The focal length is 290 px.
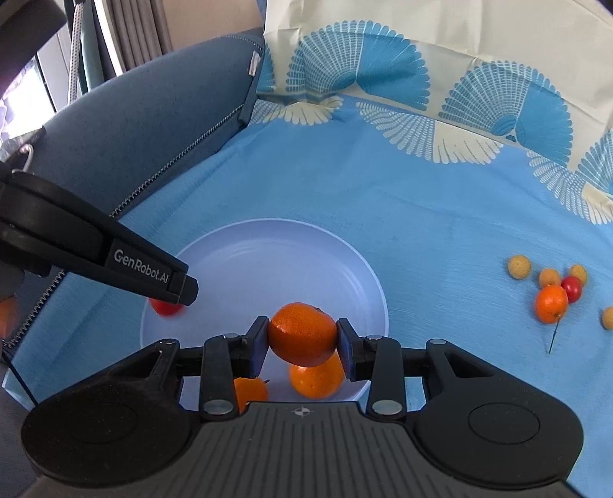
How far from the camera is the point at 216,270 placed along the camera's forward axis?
254 mm

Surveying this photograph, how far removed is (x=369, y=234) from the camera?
0.288m

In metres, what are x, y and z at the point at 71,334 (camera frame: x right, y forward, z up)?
(-0.223, 0.202, -0.075)

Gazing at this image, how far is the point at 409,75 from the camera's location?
15.25 inches

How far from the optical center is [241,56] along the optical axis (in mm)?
421

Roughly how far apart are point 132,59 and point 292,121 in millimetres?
615

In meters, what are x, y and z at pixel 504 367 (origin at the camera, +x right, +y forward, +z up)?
(0.170, 0.185, -0.094)

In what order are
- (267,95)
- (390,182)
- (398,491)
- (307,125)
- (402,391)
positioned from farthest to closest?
1. (267,95)
2. (307,125)
3. (390,182)
4. (402,391)
5. (398,491)

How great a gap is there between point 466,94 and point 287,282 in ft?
1.400

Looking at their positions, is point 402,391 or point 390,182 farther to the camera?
point 390,182

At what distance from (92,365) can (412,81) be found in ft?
1.902

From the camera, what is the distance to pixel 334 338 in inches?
4.97

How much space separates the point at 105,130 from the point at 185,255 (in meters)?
0.190

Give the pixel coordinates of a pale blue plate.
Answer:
(268, 261)

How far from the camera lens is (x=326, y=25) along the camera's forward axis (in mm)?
375

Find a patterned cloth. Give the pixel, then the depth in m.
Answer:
(440, 76), 0.364 m

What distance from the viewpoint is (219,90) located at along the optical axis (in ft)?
1.303

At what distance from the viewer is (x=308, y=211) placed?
0.312 metres

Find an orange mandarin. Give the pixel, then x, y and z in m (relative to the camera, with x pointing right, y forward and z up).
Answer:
[302, 332], at (0.000, 0.122, -0.033)

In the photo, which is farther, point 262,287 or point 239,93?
point 239,93
